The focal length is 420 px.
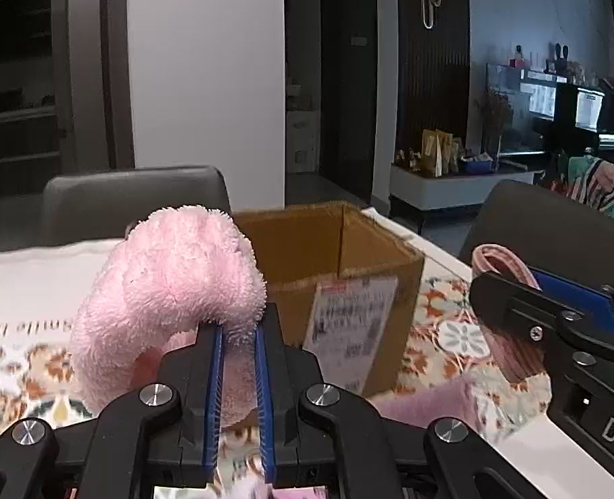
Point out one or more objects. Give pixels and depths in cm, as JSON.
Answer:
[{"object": "fluffy pink cloth", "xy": [169, 291], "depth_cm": 10.2}]

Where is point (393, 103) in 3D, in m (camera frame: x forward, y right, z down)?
(2.644, 0.609, -0.959)

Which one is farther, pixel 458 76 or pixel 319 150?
pixel 319 150

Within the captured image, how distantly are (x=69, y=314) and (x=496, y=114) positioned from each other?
295.6 centimetres

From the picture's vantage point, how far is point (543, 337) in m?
0.118

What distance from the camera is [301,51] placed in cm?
366.9

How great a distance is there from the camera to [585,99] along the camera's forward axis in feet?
10.040

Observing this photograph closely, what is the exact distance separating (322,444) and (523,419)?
0.382 meters

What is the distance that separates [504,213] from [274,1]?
119.1cm

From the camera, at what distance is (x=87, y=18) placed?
1.223m

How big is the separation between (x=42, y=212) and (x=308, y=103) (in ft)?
11.304

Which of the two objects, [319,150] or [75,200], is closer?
[75,200]

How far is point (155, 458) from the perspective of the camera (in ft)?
0.210

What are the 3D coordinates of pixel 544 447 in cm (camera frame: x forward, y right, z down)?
(31.8, 23.2, 19.0)

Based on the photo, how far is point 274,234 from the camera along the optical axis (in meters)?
0.430

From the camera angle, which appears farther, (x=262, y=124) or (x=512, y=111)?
(x=512, y=111)

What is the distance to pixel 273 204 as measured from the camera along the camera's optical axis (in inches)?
66.87

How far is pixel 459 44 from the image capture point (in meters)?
2.587
